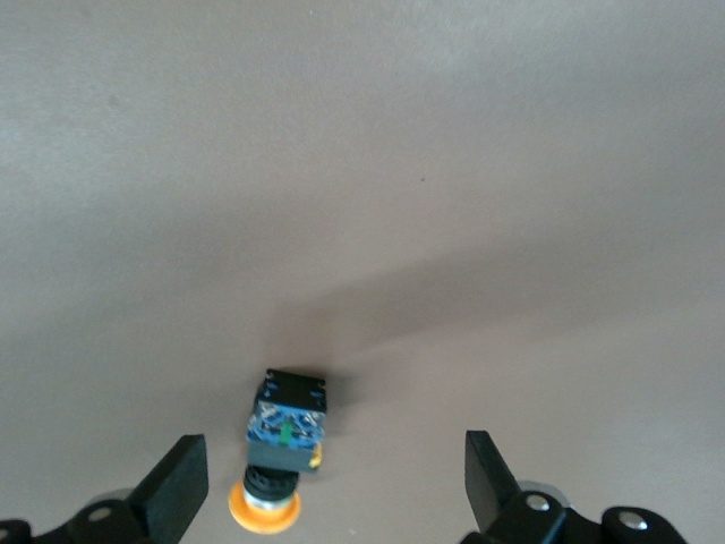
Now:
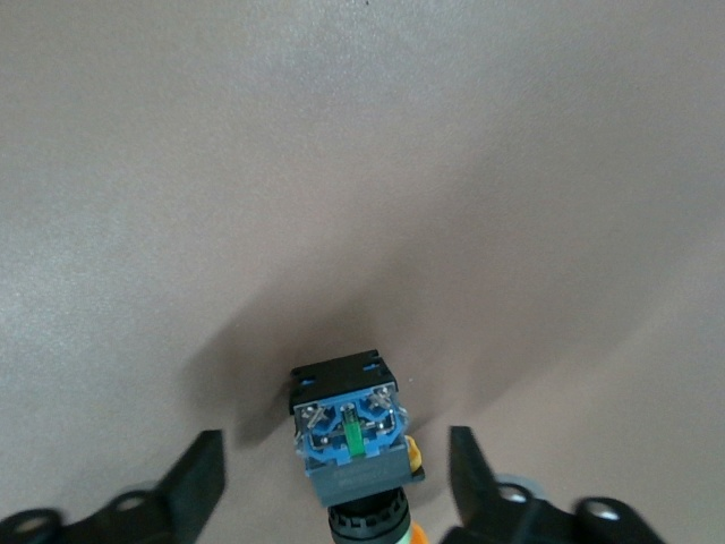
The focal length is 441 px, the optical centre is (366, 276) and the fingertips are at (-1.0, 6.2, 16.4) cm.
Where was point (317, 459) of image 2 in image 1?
[257, 435]
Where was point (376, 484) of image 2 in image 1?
[285, 465]
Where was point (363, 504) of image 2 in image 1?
[271, 472]
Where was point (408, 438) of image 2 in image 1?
[318, 443]
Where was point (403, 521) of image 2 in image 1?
[291, 491]
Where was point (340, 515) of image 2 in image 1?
[254, 470]
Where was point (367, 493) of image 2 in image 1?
[277, 467]
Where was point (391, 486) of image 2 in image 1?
[293, 469]
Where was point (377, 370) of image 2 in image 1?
[318, 399]
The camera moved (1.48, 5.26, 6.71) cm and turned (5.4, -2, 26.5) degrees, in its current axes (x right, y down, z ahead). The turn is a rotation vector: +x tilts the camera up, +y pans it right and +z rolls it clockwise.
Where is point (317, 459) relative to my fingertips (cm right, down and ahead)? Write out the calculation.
Same point in image 1: (257, 435)
Lens distortion: small
With the camera's turn undone = (257, 435) rotated by (-5.4, 2, -26.5) degrees = (363, 512)
Parallax in y = 512 - 459 = 53 px
Pixels from centre = 512 - 276 = 236 px
Depth = (focal length · move down - pixels from centre · move ahead) / parallax = (441 · 5.26 - 236 · 6.71) / 53 = (2319.66 - 1583.56) / 53 = 736.1 / 53 = 13.9 cm
Right of the camera = (x - centre x) · depth / focal length = (317 - 366) · 13.9 / 441 = -1.5 cm
Down from the camera = (y - centre y) · depth / focal length = (459 - 276) · 13.9 / 441 = 5.8 cm
Offset = (right, down, depth) - fingertips = (-1.5, 5.8, 13.9) - (-1.0, 6.2, 16.4) = (-0.5, -0.4, -2.5) cm
Between the fingers? yes
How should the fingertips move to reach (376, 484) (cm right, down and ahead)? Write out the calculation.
Same point in image 1: (285, 465)
Lens distortion: small
With the camera's turn undone = (285, 465) rotated by (-5.4, 2, -26.5) degrees = (403, 528)
Parallax in y = 528 - 484 = 44 px
Pixels from centre = 528 - 276 = 252 px
Depth = (focal length · move down - pixels from centre · move ahead) / parallax = (441 · 5.26 - 252 · 6.71) / 44 = (2319.66 - 1690.92) / 44 = 628.74 / 44 = 14.3 cm
Right of the camera = (x - centre x) · depth / focal length = (376 - 366) · 14.3 / 441 = 0.3 cm
Down from the camera = (y - centre y) · depth / focal length = (484 - 276) · 14.3 / 441 = 6.7 cm
Offset = (right, down, depth) - fingertips = (0.3, 6.7, 14.3) - (-1.0, 6.2, 16.4) = (1.3, 0.5, -2.1) cm
Between the fingers? yes
